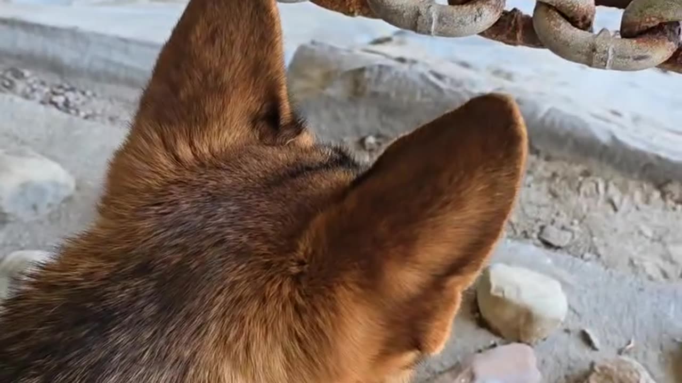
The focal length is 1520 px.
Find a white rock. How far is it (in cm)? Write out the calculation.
Pixel: (520, 302)
Endpoints: (478, 284), (562, 321)
Size in the image = sqrt((562 - 478)^2 + (321 - 284)^2) = 92 px
Real size: about 8.0 cm
Depth = focal length * real size / size in the image = 1520 * 8.0 / 92 = 132.2 cm
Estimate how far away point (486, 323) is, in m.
1.33
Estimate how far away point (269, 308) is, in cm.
81.0
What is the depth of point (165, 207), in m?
0.86
